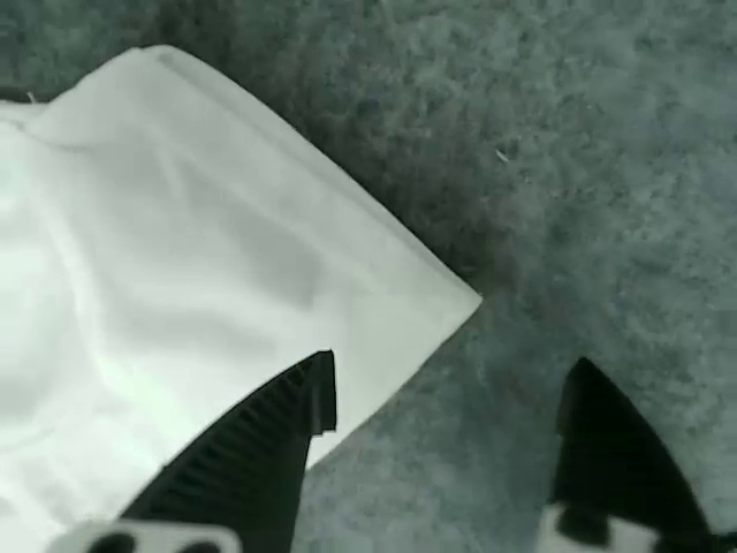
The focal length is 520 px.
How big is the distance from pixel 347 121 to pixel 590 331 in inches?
3.53

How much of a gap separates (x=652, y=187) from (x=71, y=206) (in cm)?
15.2

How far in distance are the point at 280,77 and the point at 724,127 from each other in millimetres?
111

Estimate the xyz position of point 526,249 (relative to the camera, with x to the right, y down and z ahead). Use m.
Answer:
(0.044, -0.008, 0.141)

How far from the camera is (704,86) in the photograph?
12.6cm

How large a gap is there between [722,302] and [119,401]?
17.8 centimetres

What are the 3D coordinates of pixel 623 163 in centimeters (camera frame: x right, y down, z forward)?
(6.5, -2.9, 13.3)

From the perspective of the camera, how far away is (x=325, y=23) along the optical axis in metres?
0.124

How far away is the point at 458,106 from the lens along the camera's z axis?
12.9 centimetres

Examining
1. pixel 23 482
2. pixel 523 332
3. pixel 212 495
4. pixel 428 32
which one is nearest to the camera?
pixel 212 495

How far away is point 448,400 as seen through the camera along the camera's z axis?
159 mm

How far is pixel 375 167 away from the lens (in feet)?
0.443

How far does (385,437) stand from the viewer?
164 millimetres

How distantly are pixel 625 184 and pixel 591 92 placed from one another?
0.083ft

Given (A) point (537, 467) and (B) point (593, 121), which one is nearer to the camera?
(B) point (593, 121)

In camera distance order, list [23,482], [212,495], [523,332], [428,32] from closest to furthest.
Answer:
1. [212,495]
2. [428,32]
3. [523,332]
4. [23,482]

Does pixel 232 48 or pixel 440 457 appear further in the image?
pixel 440 457

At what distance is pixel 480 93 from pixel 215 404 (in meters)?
0.116

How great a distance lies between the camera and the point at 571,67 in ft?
0.410

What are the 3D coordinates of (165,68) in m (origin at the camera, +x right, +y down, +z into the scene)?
(-0.049, -0.051, 0.126)

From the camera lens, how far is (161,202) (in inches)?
5.45

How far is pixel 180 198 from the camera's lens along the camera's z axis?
0.453ft
